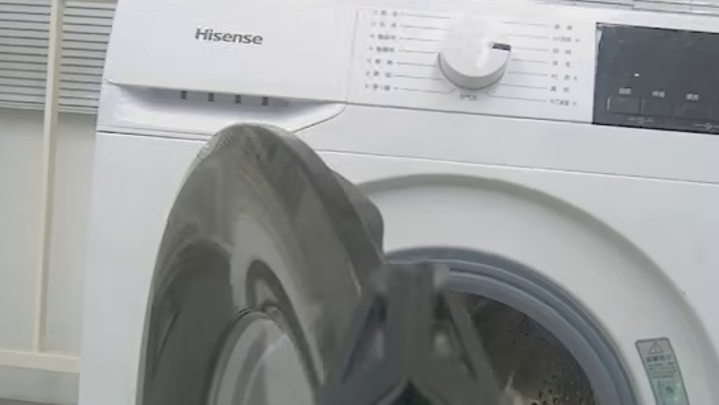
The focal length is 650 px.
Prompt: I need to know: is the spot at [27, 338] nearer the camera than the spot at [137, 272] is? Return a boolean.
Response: false

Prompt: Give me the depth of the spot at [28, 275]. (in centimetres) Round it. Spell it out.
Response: one hundred twenty-one centimetres

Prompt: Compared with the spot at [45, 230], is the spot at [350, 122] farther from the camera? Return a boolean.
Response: false

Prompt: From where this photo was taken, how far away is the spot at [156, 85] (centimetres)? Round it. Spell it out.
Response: fifty-three centimetres

